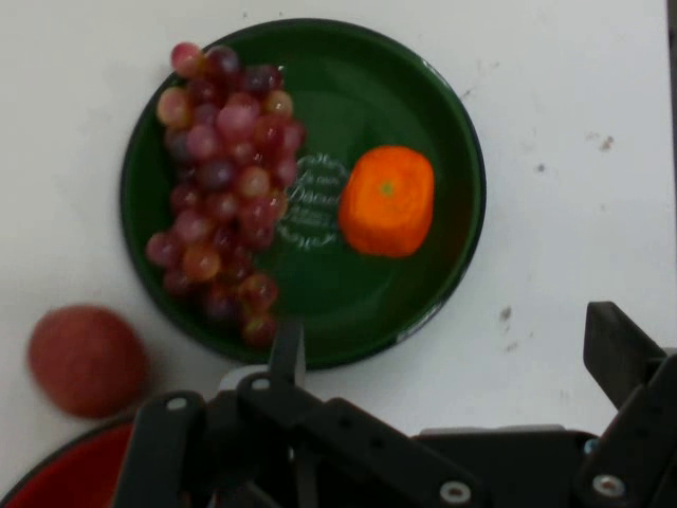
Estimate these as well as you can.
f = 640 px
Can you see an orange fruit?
yes
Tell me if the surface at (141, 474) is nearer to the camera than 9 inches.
yes
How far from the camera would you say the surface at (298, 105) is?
16.6 inches
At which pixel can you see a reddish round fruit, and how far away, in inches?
(85, 360), 13.2 inches
